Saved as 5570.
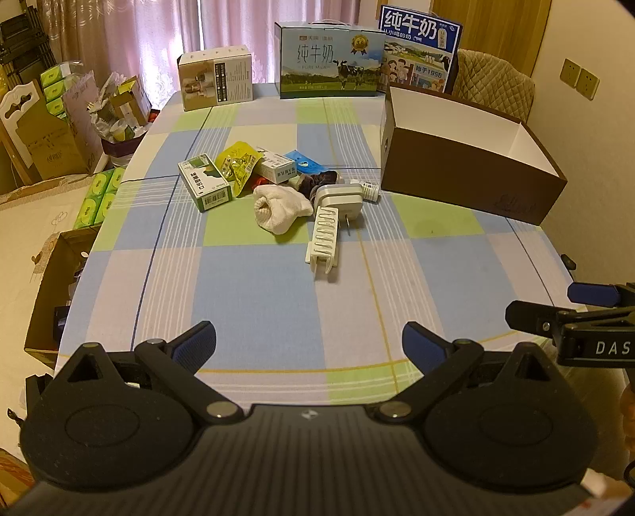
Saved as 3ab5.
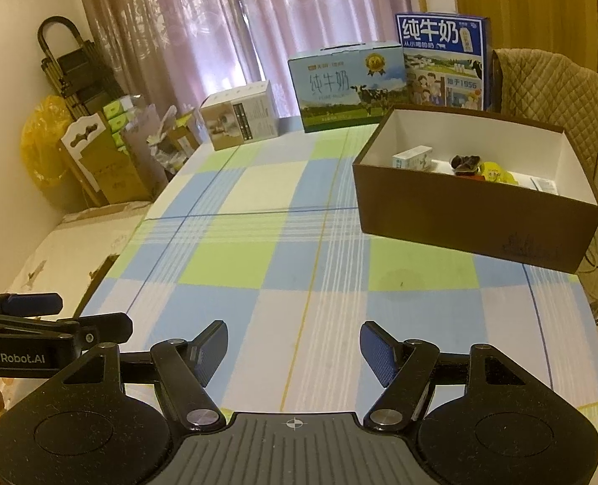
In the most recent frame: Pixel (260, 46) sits 146 cm from the camera.
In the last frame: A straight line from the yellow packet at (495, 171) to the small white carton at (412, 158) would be 17 cm long.
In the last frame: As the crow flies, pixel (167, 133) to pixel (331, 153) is 93 cm.
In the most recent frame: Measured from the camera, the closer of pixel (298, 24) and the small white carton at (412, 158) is the small white carton at (412, 158).
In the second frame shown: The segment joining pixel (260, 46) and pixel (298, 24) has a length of 24 cm.
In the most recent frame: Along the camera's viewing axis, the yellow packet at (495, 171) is 48 cm out.
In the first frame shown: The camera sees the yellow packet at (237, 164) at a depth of 46 cm.
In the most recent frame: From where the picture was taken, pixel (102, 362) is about 7 cm away.
